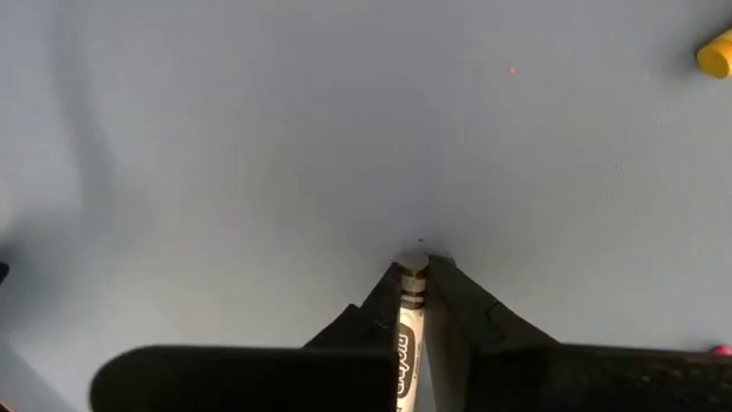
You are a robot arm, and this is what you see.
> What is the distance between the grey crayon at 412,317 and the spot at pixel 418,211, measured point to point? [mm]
roughly 34 millimetres
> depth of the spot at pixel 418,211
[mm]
Depth: 97 millimetres.
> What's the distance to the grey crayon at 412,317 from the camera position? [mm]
69 millimetres, roughly.
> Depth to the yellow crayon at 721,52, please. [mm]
74 millimetres or so.
